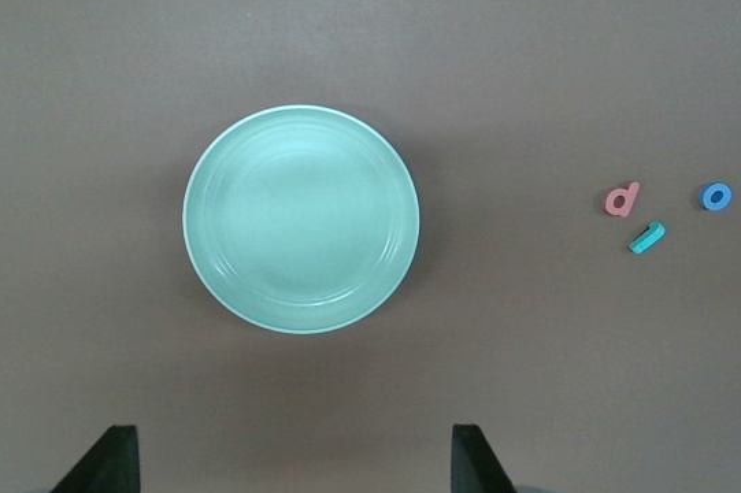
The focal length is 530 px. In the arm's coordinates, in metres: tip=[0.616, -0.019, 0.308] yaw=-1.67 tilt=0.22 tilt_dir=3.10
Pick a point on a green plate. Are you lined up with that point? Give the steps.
Green plate: at (303, 217)
Going straight down, the gripper lands at: (313, 200)
Gap right in the image ≈ -0.009 m
Gap up in the image ≈ -0.014 m
Image right, in the arm's axes = (cos(yaw), sin(yaw)) = (cos(-1.67), sin(-1.67)) = (-0.099, -0.995)
Image up, in the arm's axes = (-sin(yaw), cos(yaw)) = (0.995, -0.099)
Move = gap right * image right + gap up * image up = -0.009 * (-0.099, -0.995) + (-0.014) * (0.995, -0.099) = (-0.013, 0.010) m
Goal = tip + move = (0.616, -0.019) + (-0.013, 0.010) = (0.603, -0.009) m
Length of the move = sqrt((-0.013)^2 + 0.010^2) = 0.016 m
Lined up (within 0.02 m)? 0.016 < 0.02, so yes
